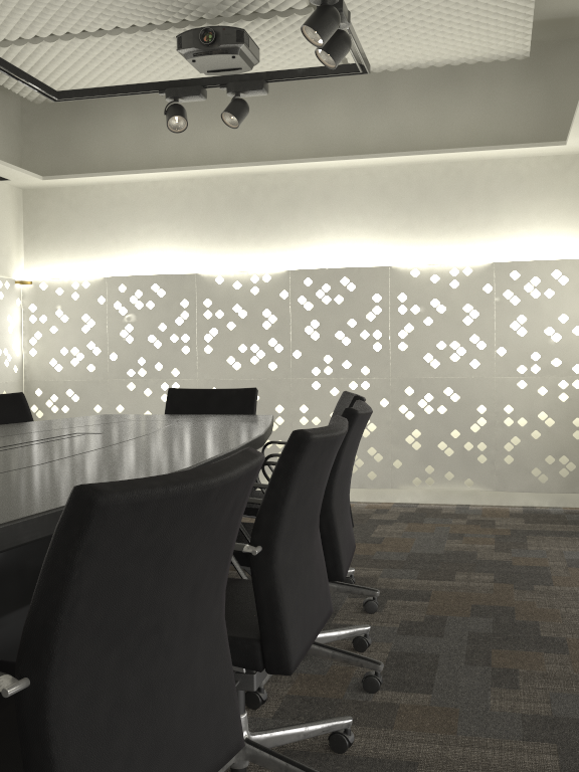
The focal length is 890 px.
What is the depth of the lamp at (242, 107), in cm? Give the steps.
Opposite edges: (263, 79), (224, 122)
Actual span ≈ 25.4 cm
Span in the image = √((263 - 224)² + (122 - 79)²) = 58 px
Depth = focal length × actual span / span in the image = 890 × 25.4 / 58 = 389.8 cm
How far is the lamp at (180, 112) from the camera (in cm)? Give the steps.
Opposite edges: (183, 86), (183, 132)
Actual span ≈ 19.8 cm
Span in the image = 132 - 86 = 46 px
Depth = focal length × actual span / span in the image = 890 × 19.8 / 46 = 383.1 cm
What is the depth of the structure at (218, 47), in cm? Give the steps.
Opposite edges: (177, 51), (258, 46)
Actual span ≈ 37.7 cm
Span in the image = √((258 - 177)² + (51 - 46)²) = 81 px
Depth = focal length × actual span / span in the image = 890 × 37.7 / 81 = 414.2 cm
